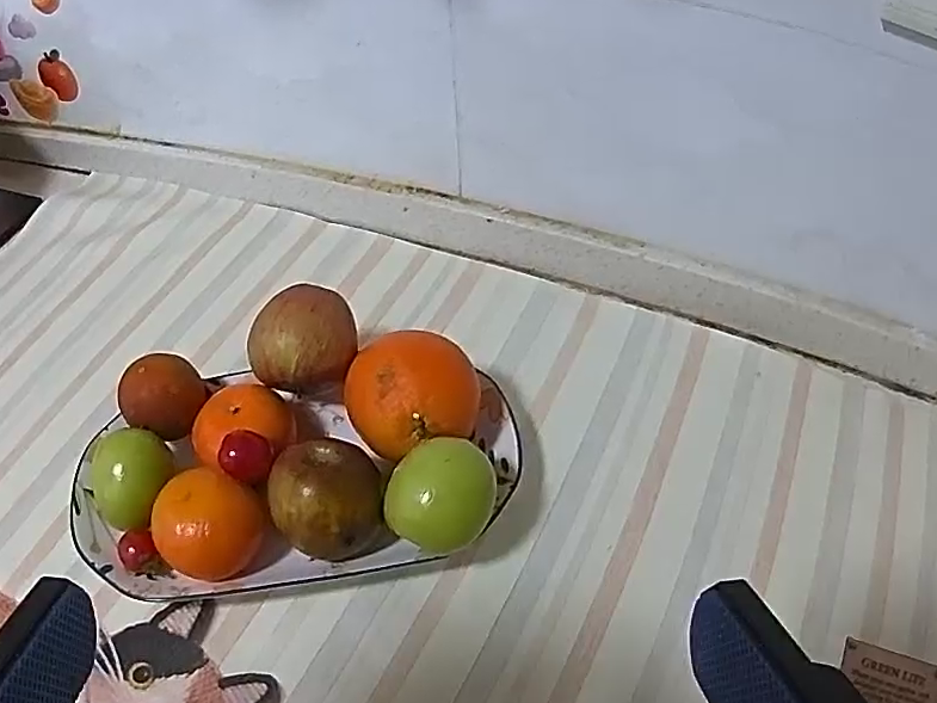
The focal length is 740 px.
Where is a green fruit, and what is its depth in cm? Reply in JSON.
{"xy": [438, 505], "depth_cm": 36.4}
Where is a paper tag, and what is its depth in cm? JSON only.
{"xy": [902, 689], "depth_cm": 31.6}
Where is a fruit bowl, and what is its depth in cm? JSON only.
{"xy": [278, 569], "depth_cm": 40.4}
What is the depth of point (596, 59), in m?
0.419
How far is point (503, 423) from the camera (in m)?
0.440
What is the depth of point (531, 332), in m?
0.521
